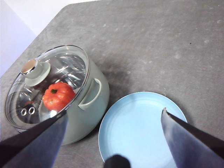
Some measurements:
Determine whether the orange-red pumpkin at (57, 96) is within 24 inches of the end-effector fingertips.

Yep

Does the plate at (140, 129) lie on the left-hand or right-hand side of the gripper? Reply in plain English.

In the photo, the plate at (140, 129) is found to the right of the gripper.

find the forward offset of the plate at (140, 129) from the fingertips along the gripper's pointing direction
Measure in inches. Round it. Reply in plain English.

Along the gripper's pointing direction, the plate at (140, 129) lies ahead of the fingertips by 7 inches.

